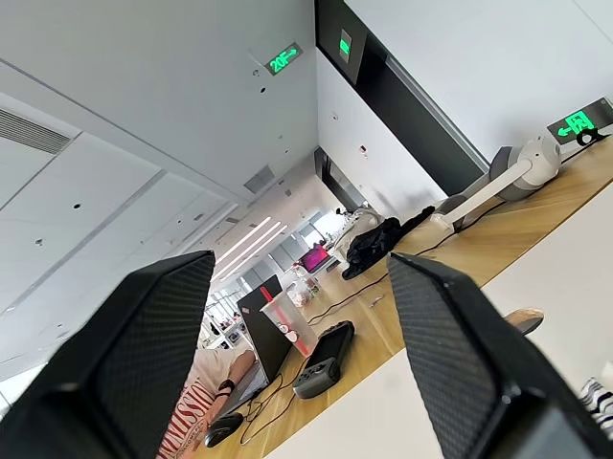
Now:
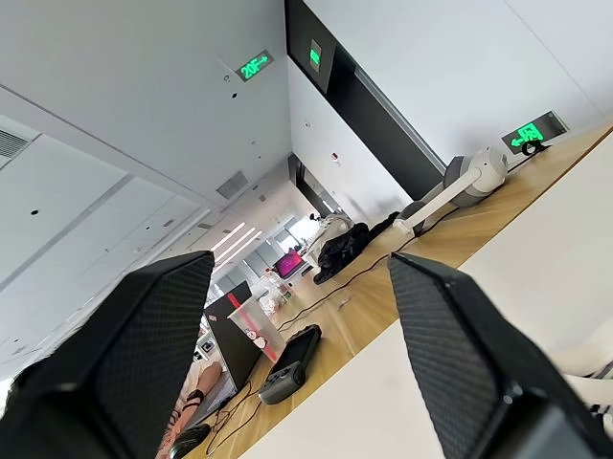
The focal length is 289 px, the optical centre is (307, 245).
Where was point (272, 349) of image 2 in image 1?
[303, 343]
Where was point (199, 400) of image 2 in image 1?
[230, 390]
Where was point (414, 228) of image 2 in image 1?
[454, 223]
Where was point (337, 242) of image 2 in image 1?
[367, 237]
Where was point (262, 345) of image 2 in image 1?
[294, 339]
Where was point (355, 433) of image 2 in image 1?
[401, 436]
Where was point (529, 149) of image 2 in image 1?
[584, 139]
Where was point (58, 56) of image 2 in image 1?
[97, 55]
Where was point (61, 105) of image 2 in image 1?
[101, 103]
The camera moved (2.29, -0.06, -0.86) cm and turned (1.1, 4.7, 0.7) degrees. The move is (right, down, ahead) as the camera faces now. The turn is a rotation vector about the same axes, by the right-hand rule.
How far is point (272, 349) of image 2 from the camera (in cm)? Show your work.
Same point in image 1: (303, 343)
Lens distortion: small
With the camera's turn undone = (303, 343) rotated by (-1.1, -4.7, -0.7) degrees = (280, 350)
Disparity in x = 280 - 272 = 8 px, too small to triangulate
Estimated depth: about 74.6 cm
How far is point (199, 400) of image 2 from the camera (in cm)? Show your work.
Same point in image 1: (230, 390)
Lens distortion: small
With the camera's turn undone = (230, 390) rotated by (-1.1, -4.7, -0.7) degrees = (205, 402)
Disparity in x = 205 - 199 = 6 px, too small to triangulate
Estimated depth: about 96.8 cm
